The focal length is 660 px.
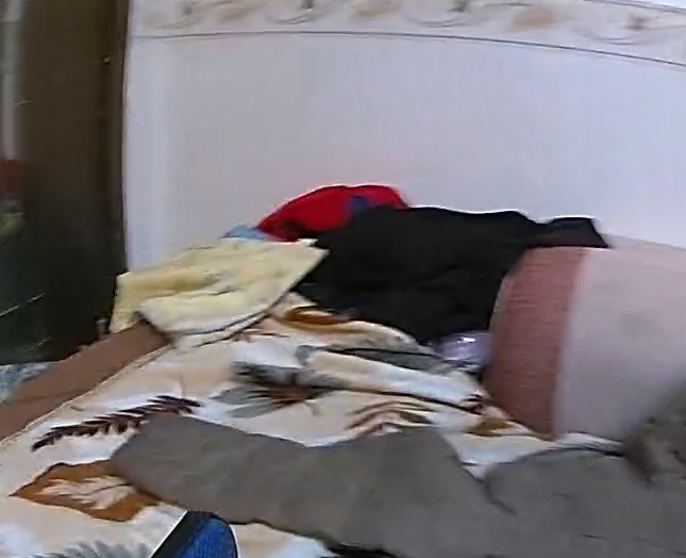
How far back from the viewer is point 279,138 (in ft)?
4.083

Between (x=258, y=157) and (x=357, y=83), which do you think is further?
(x=258, y=157)

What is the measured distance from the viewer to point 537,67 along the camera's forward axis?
99.5 centimetres

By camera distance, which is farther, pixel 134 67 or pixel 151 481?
pixel 134 67

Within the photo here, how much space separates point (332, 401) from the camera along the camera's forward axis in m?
0.816

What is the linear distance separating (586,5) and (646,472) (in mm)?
727

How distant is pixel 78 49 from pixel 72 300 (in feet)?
1.624

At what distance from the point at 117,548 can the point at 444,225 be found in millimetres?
694

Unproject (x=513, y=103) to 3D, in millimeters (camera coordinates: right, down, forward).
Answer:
(269, -292, 1028)

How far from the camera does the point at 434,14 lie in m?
1.050

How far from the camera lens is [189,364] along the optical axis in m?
0.889

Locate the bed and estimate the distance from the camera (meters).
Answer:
(20, 542), 0.544 meters

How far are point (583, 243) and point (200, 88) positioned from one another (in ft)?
2.719

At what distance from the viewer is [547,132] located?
1015mm

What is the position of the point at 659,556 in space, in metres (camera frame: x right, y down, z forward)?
(0.285, 0.260, 0.517)

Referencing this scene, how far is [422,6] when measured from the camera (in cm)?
105.7

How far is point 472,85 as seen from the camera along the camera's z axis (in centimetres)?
105.3

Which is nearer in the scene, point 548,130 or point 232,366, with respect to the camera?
point 232,366
